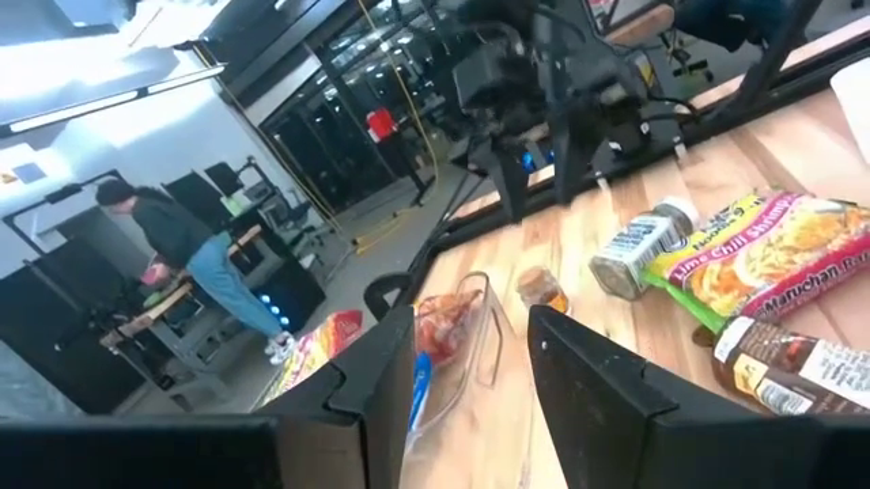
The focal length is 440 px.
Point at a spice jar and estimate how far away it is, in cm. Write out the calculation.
Location: (538, 290)
Edge pixels: (517, 283), (563, 292)
Span in the image = √((563 − 517)² + (292 − 283)²) = 47 px
Physical span ≈ 4.8 cm
Depth = focal length × physical span / span in the image = 440 × 4.8 / 47 = 44.9 cm
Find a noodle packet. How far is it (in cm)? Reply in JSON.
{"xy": [780, 245], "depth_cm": 31.2}
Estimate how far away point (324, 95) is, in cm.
480.5
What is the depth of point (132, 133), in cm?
412.5
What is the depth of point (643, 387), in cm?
6.6
